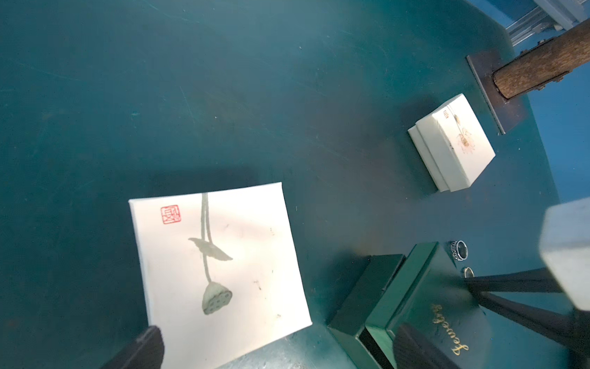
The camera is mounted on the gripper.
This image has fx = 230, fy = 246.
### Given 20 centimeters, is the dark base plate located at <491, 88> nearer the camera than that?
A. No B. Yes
A

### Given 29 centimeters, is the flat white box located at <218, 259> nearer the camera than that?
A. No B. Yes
B

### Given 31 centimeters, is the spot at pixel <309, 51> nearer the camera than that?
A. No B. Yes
B

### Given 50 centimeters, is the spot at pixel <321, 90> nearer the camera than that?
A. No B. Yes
B

